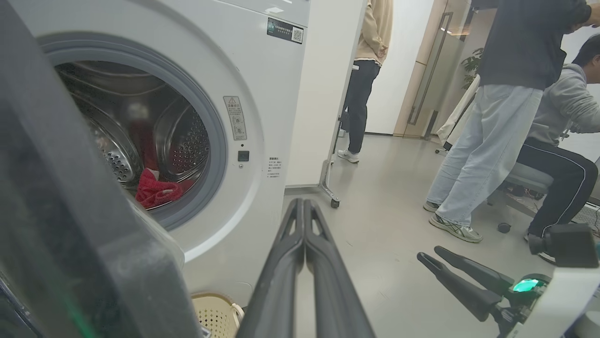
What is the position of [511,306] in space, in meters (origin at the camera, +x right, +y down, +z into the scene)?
(0.211, 0.144, 0.217)

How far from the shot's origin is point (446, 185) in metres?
1.341

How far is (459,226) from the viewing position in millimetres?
1254

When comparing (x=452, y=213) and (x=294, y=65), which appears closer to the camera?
(x=294, y=65)

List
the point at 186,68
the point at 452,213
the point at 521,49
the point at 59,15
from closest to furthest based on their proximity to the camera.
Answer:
1. the point at 59,15
2. the point at 186,68
3. the point at 521,49
4. the point at 452,213

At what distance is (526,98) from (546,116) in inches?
19.48

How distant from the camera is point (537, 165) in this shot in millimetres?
1304

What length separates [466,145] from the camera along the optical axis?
1.209 meters

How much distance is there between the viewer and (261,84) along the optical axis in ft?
1.202

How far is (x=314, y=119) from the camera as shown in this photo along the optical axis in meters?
1.158

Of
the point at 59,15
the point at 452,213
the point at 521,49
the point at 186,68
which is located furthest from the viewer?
the point at 452,213

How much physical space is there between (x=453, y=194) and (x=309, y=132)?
86.3cm

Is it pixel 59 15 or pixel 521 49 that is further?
pixel 521 49

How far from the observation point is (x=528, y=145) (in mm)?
1310

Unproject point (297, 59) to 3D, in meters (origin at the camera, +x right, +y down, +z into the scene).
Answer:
(-0.003, -0.169, 0.379)

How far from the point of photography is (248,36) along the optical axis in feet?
1.064

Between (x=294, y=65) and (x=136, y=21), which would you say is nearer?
(x=136, y=21)

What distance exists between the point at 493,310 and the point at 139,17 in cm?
50.3

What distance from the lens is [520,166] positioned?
1.364 m

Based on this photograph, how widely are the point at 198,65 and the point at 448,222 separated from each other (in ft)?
4.784

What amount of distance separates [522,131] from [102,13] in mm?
1465

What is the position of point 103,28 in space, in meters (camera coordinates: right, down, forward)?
(-0.223, -0.152, 0.251)

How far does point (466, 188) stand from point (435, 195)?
222mm
